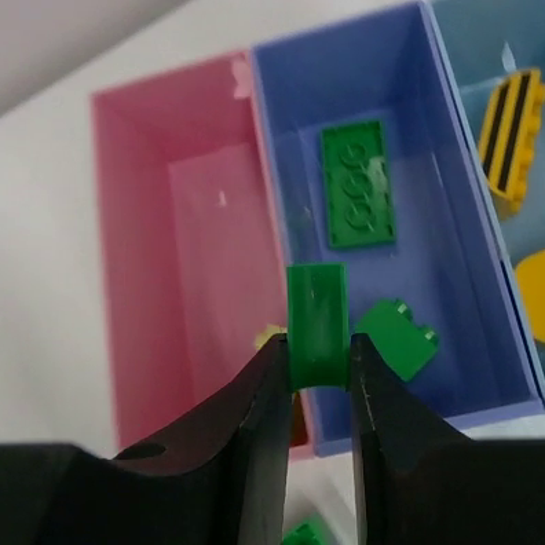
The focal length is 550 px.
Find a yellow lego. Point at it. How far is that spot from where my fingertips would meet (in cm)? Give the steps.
Where the fingertips would meet: at (322, 346), depth ≈ 14.9 cm
Yellow lego: at (511, 127), depth ≈ 23.6 cm
Ahead = object depth - fingertip depth = 23.6 - 14.9 = 8.7 cm
Right of the fingertips ≈ 7.9 cm
Down from the fingertips ≈ -8.4 cm
Straight-line distance = √(ahead² + right² + down²) = √(8.7² + 7.9² + (-8.4)²) = 14.4 cm
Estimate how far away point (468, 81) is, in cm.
27.3
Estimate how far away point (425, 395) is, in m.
0.245
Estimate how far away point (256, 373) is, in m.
0.112
